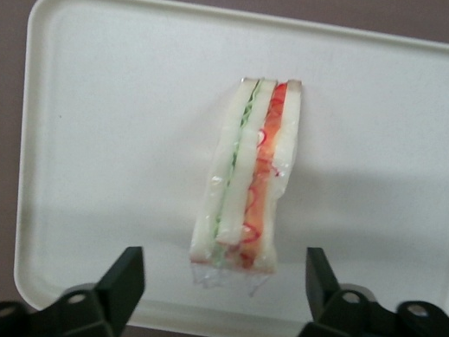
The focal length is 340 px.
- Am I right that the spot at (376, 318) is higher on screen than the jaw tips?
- No.
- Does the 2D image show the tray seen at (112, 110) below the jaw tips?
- No.
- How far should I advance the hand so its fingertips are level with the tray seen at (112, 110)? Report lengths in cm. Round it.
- The tray seen at (112, 110): 12cm.
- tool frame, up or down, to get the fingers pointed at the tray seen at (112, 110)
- Shift up.
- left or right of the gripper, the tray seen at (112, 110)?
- That's left.
